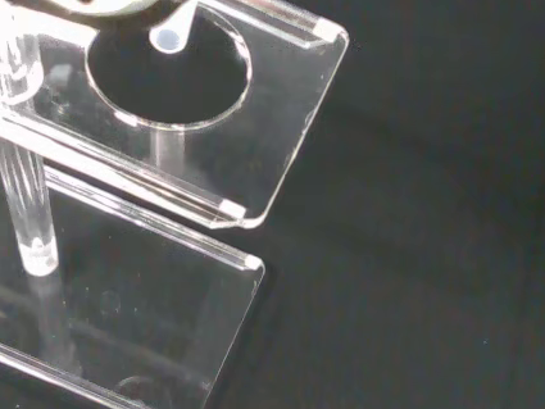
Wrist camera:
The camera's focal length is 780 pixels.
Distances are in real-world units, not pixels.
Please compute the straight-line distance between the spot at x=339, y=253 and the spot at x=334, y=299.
27mm.

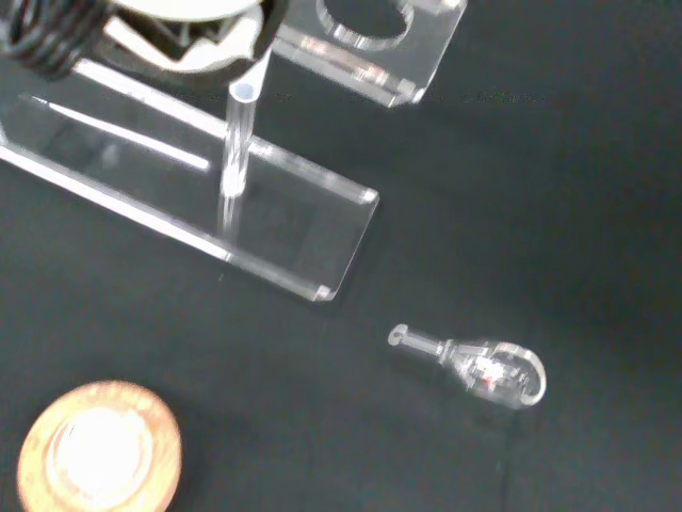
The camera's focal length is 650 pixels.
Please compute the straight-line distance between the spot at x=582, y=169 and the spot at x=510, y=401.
230mm.

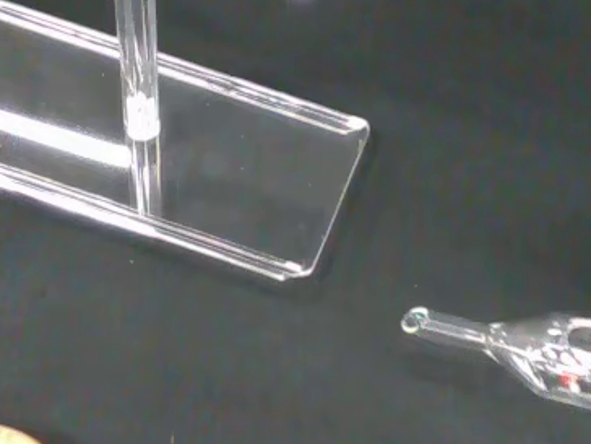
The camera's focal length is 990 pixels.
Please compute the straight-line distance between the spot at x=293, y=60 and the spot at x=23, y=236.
163mm.

